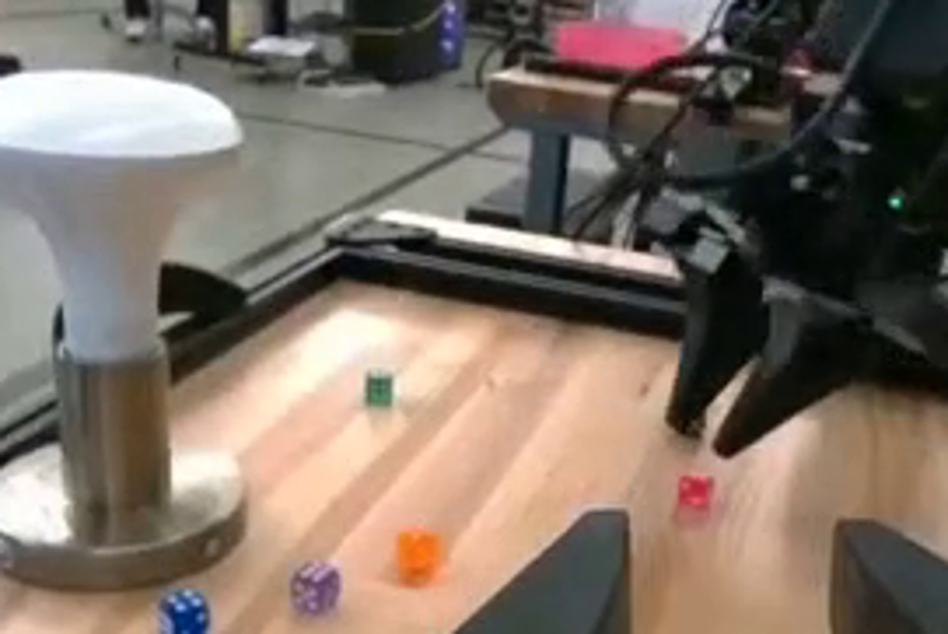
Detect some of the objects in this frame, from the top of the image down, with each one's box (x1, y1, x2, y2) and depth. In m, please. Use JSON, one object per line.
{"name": "orange die", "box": [395, 529, 441, 581], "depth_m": 0.431}
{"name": "purple die", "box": [290, 560, 343, 616], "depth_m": 0.401}

